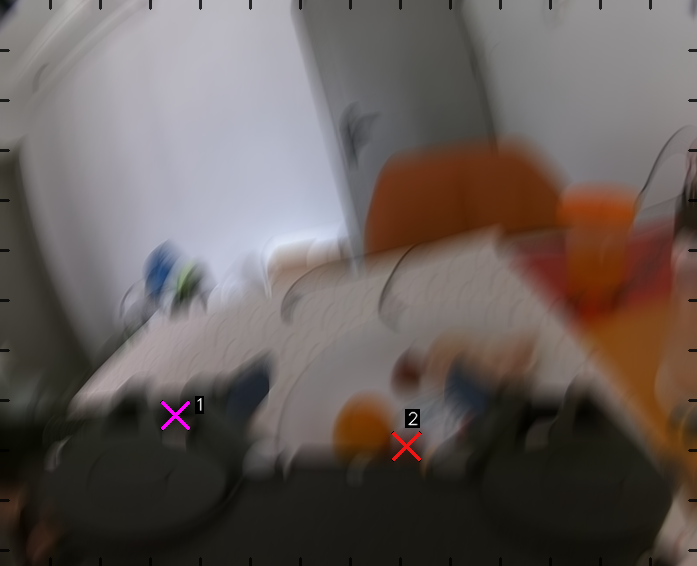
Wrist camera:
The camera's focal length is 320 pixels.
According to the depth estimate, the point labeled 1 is 78mm from the camera.
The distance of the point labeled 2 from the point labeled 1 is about 158mm.
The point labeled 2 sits 194mm from the camera.
